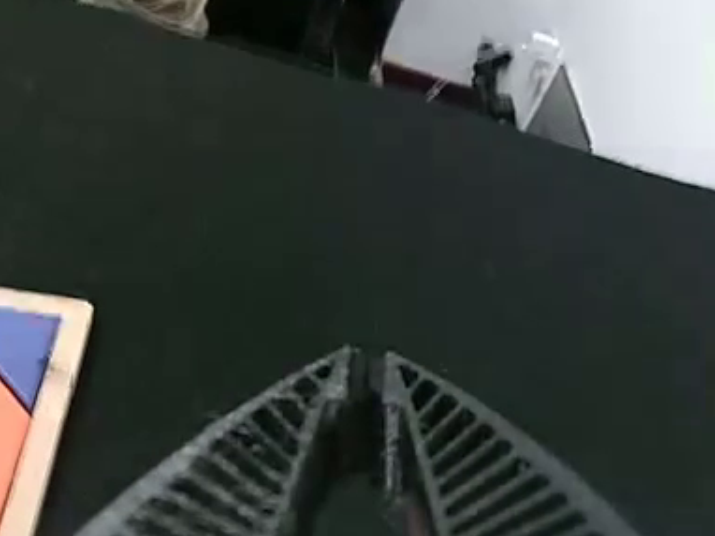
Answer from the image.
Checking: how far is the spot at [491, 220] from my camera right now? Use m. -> About 0.488 m
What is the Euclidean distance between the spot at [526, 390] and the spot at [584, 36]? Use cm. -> About 105.2 cm
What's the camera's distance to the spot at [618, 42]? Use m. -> About 1.215 m
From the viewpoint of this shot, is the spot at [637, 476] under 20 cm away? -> No
